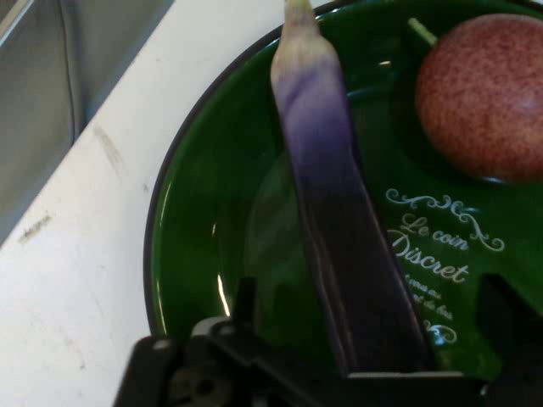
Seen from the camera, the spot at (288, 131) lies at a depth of 210 mm.
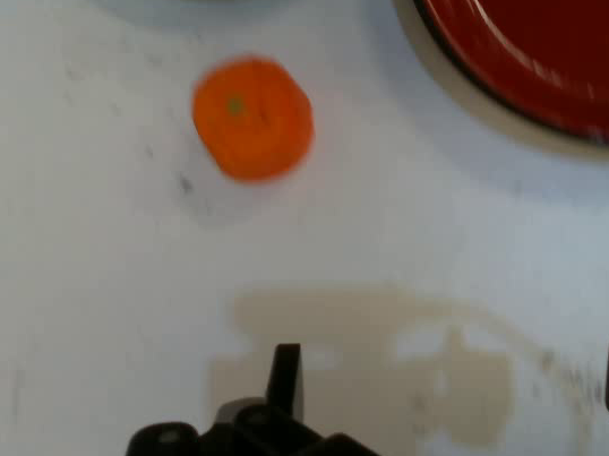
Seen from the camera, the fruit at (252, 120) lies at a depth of 342 mm.
